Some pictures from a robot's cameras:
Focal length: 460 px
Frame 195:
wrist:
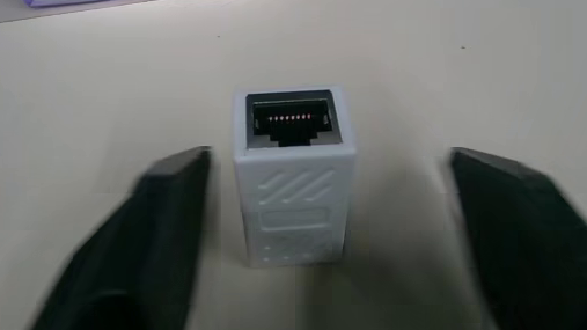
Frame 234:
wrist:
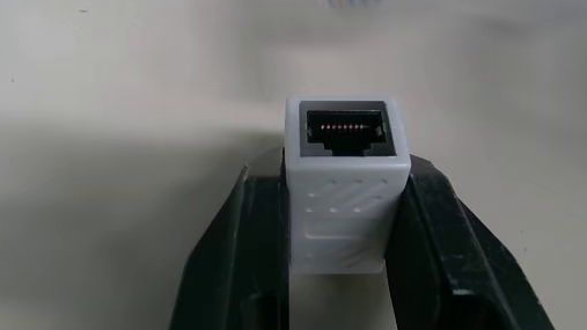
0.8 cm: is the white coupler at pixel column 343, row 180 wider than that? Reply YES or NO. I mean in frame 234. YES.
